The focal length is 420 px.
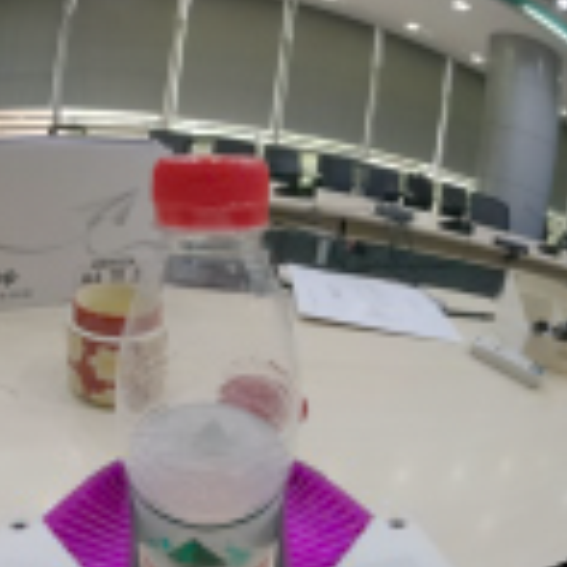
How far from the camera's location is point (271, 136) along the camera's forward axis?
5.18 meters

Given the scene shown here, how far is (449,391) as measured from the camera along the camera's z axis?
19.36 inches

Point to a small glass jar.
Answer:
[117, 343]

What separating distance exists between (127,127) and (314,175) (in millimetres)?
2427

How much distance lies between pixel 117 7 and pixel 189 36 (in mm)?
984

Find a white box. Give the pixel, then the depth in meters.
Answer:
[45, 223], 0.454 meters

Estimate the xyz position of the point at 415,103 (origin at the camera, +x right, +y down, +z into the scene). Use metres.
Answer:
(2.062, -2.648, 5.635)

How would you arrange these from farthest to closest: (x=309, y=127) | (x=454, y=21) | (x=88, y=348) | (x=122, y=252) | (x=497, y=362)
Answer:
(x=309, y=127) > (x=454, y=21) > (x=497, y=362) > (x=122, y=252) > (x=88, y=348)

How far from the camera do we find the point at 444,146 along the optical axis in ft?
19.74

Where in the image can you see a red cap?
(209, 194)

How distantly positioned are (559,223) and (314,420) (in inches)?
352.92

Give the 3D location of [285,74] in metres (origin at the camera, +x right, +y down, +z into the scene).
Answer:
(0.123, -2.689, 4.961)

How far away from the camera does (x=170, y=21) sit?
426.0 centimetres

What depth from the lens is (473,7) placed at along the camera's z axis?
3.33m

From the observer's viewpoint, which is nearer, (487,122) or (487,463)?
(487,463)

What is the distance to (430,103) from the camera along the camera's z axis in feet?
18.72

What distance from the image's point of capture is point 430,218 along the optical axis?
7.931 ft

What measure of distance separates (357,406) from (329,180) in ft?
16.24

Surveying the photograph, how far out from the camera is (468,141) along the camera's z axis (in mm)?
6123

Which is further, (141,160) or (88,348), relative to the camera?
(141,160)
